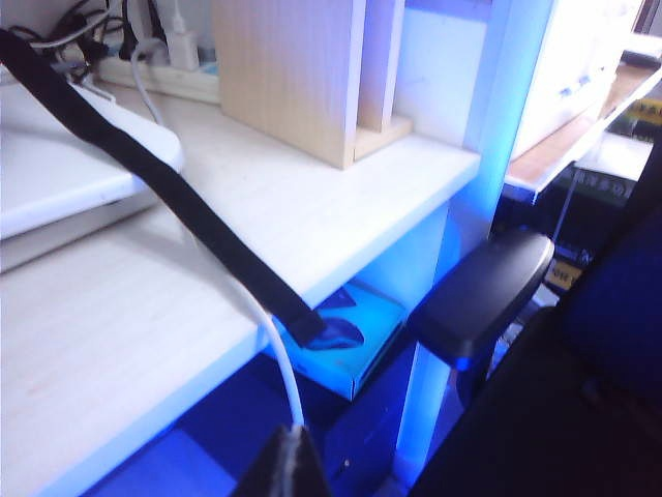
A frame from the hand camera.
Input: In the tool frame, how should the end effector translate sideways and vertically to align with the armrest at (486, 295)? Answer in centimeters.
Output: right: 15.3 cm, then down: 18.9 cm
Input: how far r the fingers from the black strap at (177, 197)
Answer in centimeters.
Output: approx 27.4 cm
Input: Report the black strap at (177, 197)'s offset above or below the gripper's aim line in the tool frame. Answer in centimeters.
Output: down: 5.1 cm
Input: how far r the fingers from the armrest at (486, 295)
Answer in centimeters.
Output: approx 40.7 cm
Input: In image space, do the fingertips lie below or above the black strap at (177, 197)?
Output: below
